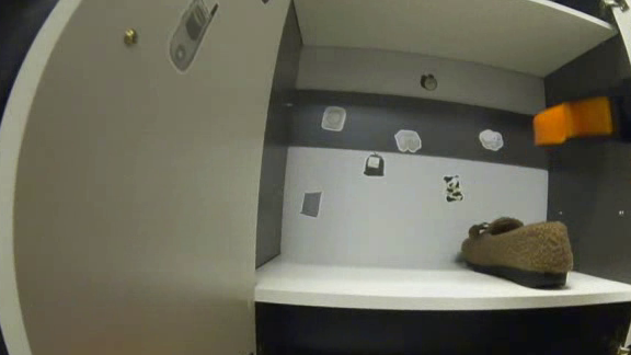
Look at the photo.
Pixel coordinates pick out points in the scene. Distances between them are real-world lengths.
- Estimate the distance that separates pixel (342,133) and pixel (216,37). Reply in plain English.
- Just about 41.9 cm.
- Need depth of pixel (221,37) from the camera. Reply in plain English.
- Around 18.8 cm.
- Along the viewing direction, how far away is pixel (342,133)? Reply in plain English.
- Looks like 58.6 cm.
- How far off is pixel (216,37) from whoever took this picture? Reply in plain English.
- Looks like 18.0 cm.
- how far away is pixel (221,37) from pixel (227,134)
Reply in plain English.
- Best guess: 7.1 cm.
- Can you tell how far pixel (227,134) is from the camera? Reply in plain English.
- 22.3 cm or so.
